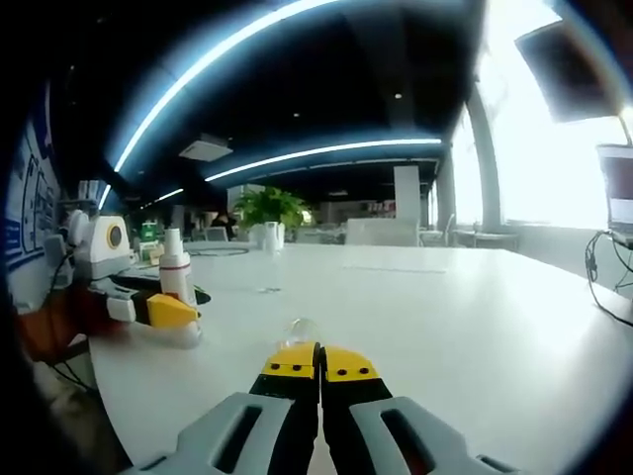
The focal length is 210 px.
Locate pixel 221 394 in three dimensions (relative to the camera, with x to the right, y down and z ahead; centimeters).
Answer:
(-7.1, 10.3, 10.3)

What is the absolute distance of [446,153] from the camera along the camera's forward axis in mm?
3728

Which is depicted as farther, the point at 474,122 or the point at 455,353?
the point at 474,122

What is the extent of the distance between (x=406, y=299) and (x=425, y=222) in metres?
5.44

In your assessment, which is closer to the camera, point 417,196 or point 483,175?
point 483,175

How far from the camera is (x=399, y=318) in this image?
0.23 metres

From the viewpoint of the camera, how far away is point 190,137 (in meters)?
2.78

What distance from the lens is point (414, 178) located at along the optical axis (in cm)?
493.7

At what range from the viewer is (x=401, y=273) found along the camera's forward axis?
18.83 inches

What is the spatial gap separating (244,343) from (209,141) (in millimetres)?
3902

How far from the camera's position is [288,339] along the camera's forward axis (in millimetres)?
193

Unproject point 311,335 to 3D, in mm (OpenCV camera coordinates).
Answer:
(-14, 95, 203)

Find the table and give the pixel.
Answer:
(475,317)

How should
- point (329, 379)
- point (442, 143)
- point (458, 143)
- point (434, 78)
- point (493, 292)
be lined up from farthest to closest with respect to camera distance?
point (442, 143) > point (458, 143) > point (434, 78) > point (493, 292) > point (329, 379)

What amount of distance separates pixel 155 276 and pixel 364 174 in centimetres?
535.4

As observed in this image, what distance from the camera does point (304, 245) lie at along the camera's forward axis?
118.7 centimetres

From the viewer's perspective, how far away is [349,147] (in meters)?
3.78

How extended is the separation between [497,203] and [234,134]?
3977mm
